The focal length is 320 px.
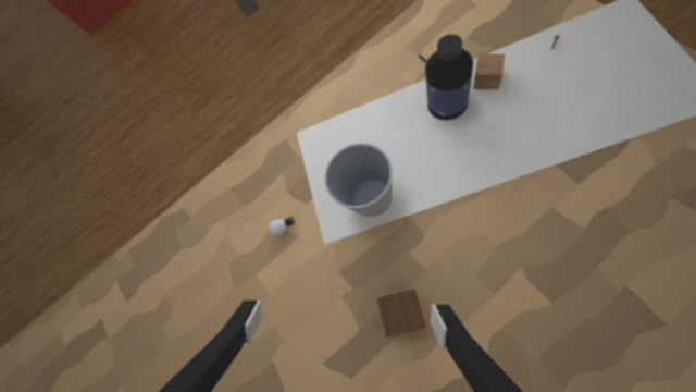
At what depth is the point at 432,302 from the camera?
0.426m

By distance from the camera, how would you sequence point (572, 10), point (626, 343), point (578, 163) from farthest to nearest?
point (572, 10) > point (578, 163) > point (626, 343)

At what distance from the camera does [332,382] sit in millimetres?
428

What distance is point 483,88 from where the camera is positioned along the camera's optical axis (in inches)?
19.59

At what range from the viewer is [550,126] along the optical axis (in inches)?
17.92

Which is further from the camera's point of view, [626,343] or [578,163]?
[578,163]

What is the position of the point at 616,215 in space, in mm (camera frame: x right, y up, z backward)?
(338, -24, -401)

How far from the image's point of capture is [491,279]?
41.6 centimetres

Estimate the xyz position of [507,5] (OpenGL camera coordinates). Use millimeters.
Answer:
(270, 321, -538)

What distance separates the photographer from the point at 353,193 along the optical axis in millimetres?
497

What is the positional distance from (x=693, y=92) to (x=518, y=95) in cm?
20.8

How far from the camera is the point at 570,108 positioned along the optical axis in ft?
1.496

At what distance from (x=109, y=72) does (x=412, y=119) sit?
7.222 feet

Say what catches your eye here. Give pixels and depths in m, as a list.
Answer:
- bulb (281, 225): 0.498 m
- cup (360, 179): 0.491 m
- bottle (448, 78): 0.415 m
- block (488, 71): 0.467 m
- cube (400, 313): 0.389 m

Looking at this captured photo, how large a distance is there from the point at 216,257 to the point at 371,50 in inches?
18.04

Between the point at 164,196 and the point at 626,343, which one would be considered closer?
the point at 626,343

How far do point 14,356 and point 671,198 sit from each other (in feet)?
3.509

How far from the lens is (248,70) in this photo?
1.626 metres
